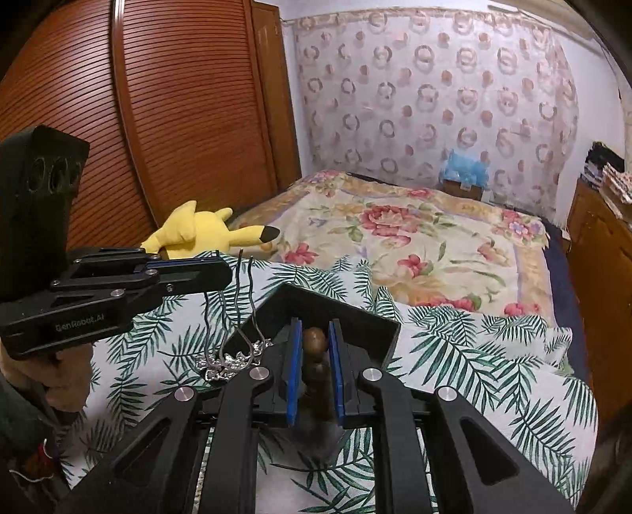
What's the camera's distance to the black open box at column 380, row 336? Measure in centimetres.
About 20.4 cm
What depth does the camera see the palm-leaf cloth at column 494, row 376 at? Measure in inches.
About 7.0 in
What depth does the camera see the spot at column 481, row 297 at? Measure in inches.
About 23.1 in
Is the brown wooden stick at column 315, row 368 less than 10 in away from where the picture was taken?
Yes
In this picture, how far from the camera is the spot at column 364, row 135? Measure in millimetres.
About 1809 mm
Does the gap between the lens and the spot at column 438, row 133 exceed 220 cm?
No
